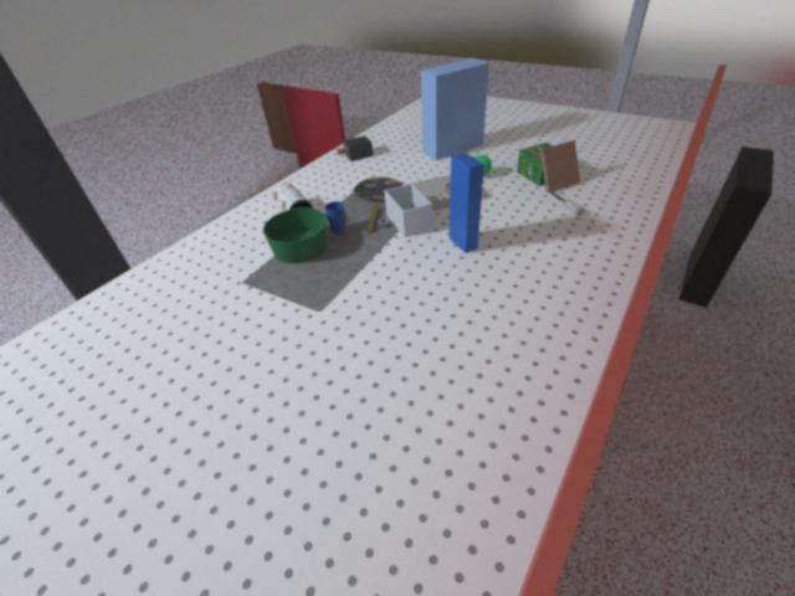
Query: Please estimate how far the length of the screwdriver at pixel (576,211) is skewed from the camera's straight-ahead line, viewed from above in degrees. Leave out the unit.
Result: 19
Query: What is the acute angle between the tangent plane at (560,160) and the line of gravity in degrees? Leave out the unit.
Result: 27
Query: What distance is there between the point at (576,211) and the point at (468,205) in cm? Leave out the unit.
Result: 33
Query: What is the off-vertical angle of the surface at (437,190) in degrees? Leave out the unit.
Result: 90
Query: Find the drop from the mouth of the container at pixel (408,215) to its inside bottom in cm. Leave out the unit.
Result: 7
